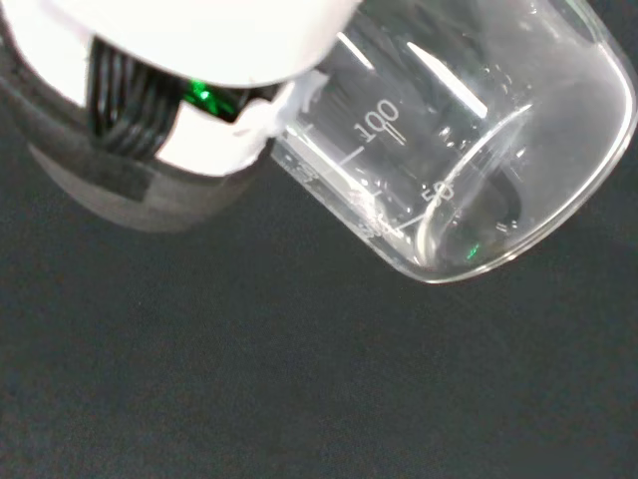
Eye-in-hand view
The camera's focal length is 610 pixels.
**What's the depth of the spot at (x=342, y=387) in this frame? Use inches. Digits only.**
10.1

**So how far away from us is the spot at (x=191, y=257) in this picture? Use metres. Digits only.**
0.253

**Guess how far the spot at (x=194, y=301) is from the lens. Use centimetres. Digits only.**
25.0

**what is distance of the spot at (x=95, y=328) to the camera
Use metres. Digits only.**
0.239

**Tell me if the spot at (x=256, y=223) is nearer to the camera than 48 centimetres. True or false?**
True

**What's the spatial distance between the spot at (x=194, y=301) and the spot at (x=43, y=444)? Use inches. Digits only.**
3.0

